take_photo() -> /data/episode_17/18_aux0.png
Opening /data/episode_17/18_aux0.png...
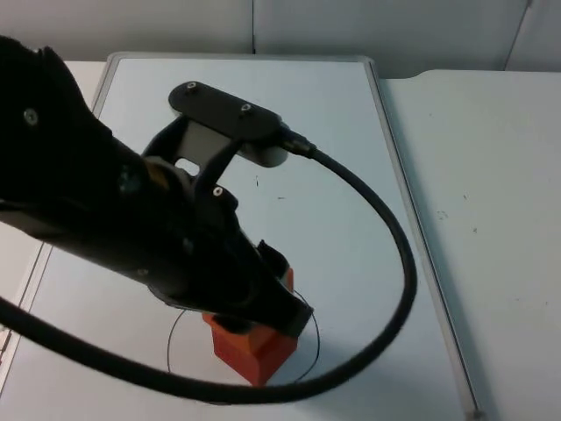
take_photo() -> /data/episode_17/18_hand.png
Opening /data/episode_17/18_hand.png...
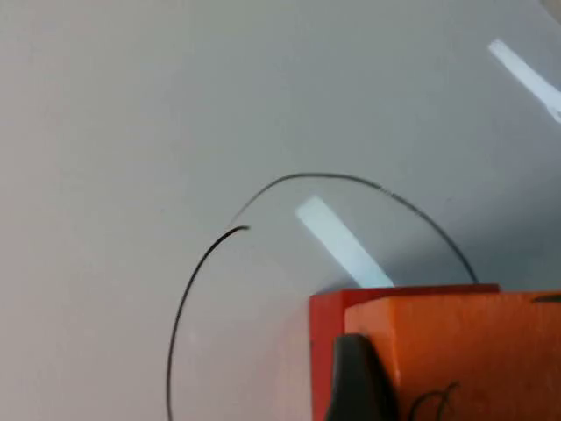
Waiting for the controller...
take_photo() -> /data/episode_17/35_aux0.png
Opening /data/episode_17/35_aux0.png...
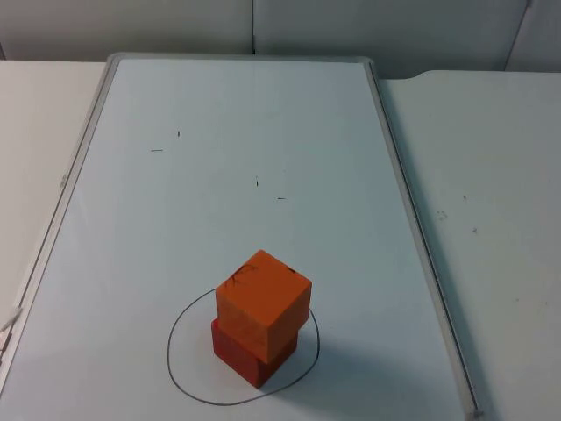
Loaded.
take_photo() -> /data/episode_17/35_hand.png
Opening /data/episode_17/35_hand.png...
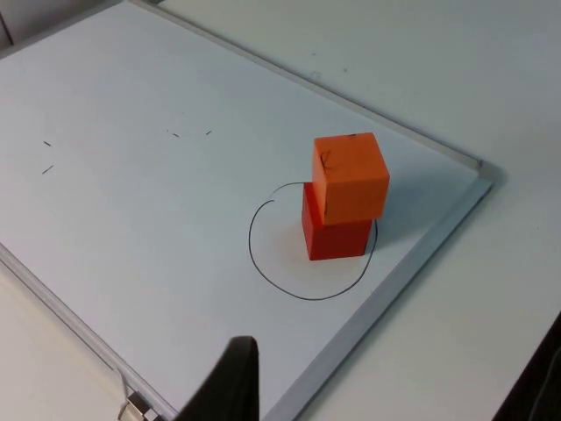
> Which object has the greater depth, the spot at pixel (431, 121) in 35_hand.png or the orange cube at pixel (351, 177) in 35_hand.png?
the spot at pixel (431, 121) in 35_hand.png
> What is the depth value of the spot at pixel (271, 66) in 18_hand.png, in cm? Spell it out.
twenty-three centimetres
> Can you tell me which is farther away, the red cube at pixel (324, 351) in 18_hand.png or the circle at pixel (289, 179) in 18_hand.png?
the circle
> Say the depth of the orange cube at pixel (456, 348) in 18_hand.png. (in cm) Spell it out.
eleven centimetres
